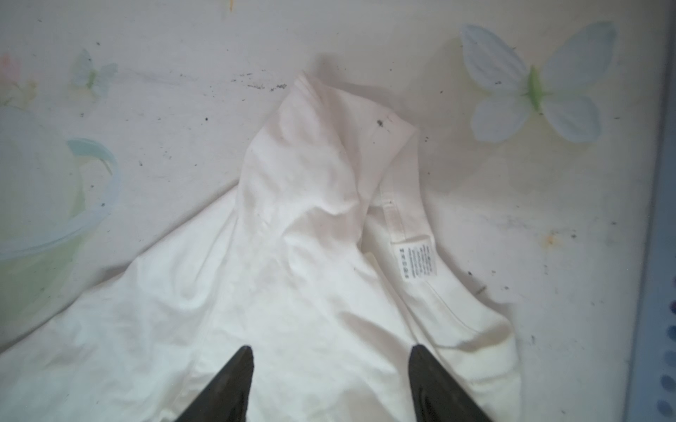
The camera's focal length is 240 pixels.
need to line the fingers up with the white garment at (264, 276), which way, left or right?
left
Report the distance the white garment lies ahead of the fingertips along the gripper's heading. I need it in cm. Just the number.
9.3
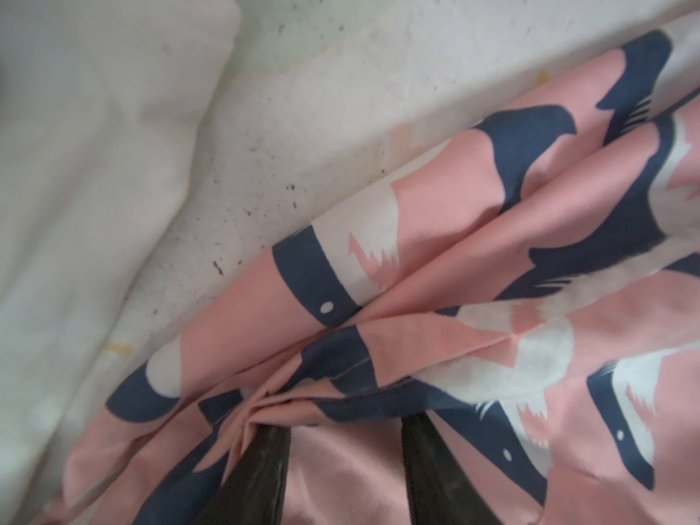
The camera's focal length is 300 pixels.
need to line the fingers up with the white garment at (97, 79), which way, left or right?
left
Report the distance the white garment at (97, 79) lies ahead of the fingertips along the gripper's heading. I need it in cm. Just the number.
2.6
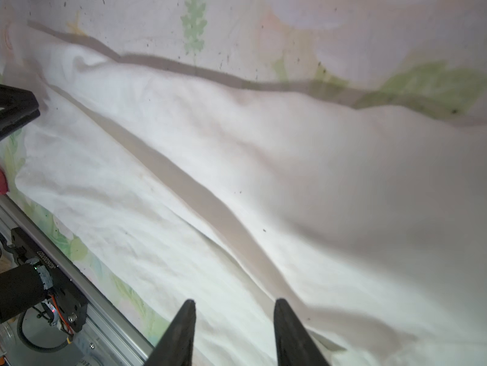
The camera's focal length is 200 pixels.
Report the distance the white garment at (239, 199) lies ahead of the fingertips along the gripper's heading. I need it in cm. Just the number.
5.9
